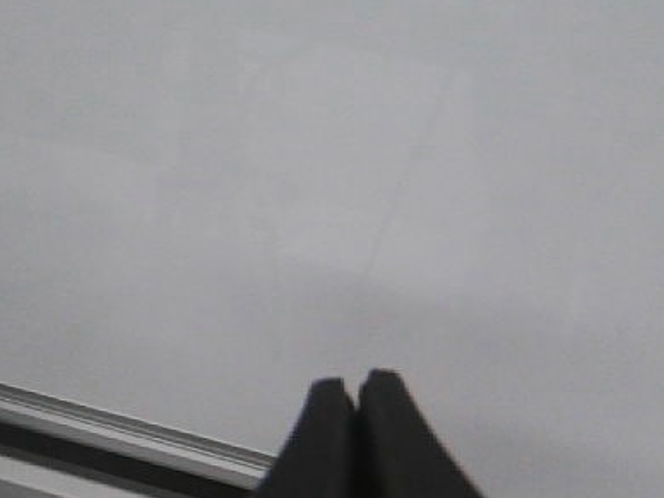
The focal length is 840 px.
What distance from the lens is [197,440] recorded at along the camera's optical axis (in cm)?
37.2

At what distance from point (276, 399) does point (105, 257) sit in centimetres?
9.0

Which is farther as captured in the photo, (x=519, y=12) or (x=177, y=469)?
(x=177, y=469)

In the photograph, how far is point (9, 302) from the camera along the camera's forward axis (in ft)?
1.207

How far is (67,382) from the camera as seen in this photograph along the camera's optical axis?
37.9 cm

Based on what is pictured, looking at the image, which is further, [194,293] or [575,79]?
[194,293]

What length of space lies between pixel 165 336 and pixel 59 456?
0.360 ft

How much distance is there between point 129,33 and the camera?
297 millimetres

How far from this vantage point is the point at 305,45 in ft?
0.925

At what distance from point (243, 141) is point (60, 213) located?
0.088m

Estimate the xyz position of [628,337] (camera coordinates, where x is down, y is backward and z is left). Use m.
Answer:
(0.031, -0.295, -0.105)

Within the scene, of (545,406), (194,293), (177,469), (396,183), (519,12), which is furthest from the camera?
(177,469)

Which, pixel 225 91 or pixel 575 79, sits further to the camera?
pixel 225 91

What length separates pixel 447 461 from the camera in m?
0.090

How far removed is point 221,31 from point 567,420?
0.190 metres

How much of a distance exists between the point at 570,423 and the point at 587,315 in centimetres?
4.6

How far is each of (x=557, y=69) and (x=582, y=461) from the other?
0.495 ft

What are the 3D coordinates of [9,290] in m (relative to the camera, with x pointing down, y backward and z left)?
(0.017, -0.365, 0.137)

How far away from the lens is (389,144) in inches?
11.36

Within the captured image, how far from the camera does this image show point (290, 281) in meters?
0.323

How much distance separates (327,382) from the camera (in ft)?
0.364

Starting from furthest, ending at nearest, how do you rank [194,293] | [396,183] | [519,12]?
[194,293] → [396,183] → [519,12]

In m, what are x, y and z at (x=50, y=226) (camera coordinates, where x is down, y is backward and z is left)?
(-0.009, -0.343, 0.113)
